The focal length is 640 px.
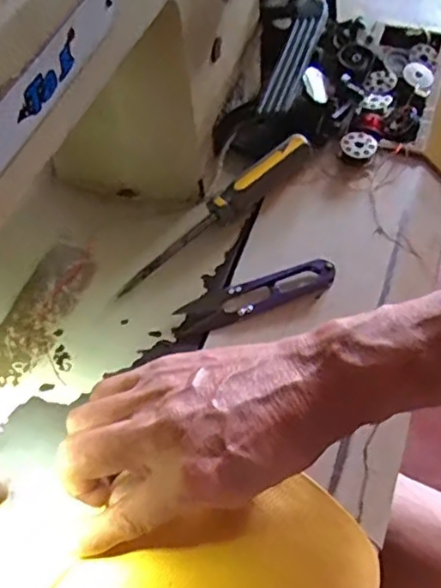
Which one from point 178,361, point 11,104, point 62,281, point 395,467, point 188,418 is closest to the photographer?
point 11,104

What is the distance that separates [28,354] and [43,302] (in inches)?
1.54

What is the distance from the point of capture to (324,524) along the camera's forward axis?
0.313 meters

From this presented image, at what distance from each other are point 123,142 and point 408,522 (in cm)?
34.7

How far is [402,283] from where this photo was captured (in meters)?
0.406

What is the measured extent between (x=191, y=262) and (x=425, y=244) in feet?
0.522

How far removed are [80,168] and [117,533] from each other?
25.0cm

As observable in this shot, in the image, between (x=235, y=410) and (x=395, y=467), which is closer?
(x=235, y=410)

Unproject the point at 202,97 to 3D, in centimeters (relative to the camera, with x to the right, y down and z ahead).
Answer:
(-1.0, -11.8, 39.3)

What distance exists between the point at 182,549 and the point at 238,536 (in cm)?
2.9

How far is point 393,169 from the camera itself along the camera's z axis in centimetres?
45.1

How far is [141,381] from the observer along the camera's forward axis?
30.0 cm

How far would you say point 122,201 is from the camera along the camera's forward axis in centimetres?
44.3

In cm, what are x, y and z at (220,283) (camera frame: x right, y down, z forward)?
(0.0, -0.6, 40.4)

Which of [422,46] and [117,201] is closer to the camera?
[117,201]

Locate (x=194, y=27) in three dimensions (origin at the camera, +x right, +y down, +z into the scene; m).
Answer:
(-0.014, -0.146, 0.360)

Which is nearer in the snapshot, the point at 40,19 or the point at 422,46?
the point at 40,19

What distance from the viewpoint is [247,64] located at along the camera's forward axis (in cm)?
46.4

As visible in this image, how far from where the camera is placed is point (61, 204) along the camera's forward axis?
44.4 centimetres

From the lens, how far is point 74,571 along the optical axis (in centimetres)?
30.1

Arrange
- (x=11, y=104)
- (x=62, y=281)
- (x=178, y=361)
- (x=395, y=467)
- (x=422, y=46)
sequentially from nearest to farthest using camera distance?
(x=11, y=104) → (x=178, y=361) → (x=395, y=467) → (x=62, y=281) → (x=422, y=46)

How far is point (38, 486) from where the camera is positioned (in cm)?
32.8
